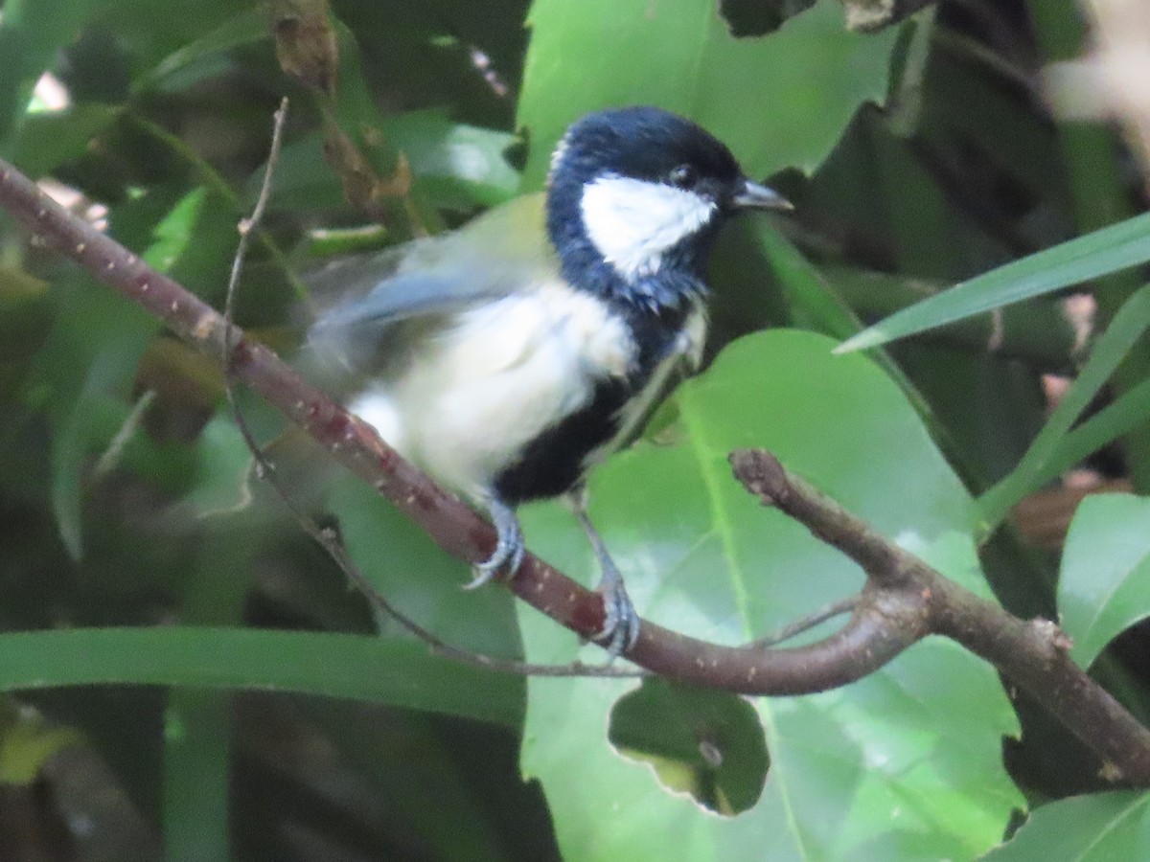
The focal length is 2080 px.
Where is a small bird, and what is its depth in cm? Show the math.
Position in the image: (542, 323)
Edge pixels: (424, 465), (703, 134)
Apparent size = √((703 - 424)² + (465 - 134)²) = 433 px
Real size ≈ 6.8 cm
Depth = focal length × real size / apparent size = 2080 × 6.8 / 433 = 32.7 cm
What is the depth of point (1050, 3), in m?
0.366
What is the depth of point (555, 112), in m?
0.335
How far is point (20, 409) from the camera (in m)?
0.370
